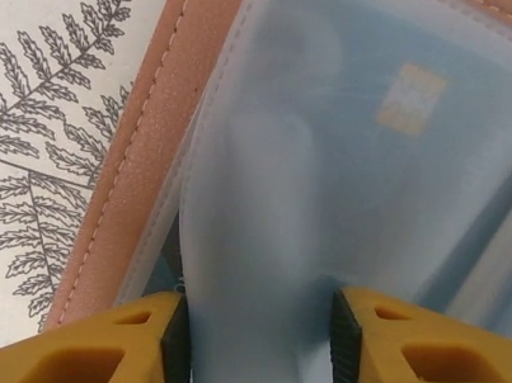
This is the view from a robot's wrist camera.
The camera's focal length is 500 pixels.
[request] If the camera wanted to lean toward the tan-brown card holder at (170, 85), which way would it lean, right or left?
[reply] left
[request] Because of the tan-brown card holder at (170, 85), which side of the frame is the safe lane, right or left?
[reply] right
